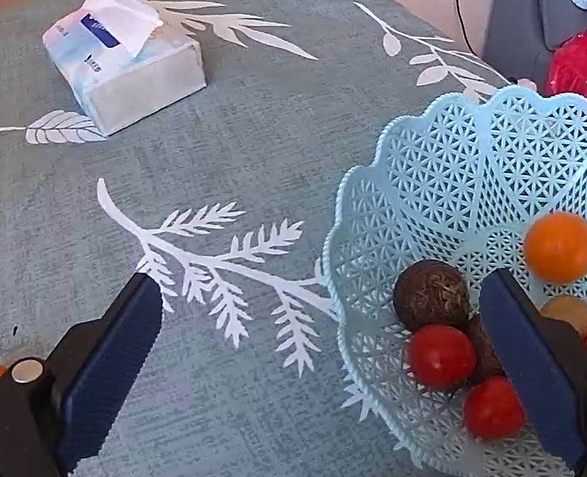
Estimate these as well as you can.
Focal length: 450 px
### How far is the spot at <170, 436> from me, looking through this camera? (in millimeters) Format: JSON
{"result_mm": 182}

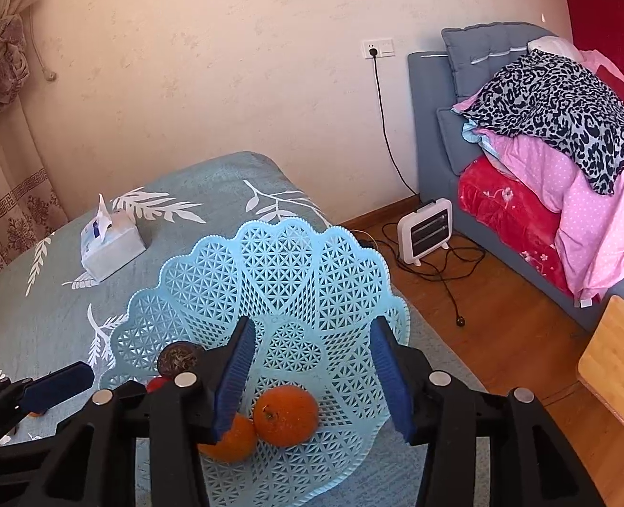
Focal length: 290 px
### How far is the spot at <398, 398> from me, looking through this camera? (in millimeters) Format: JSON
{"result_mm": 77}

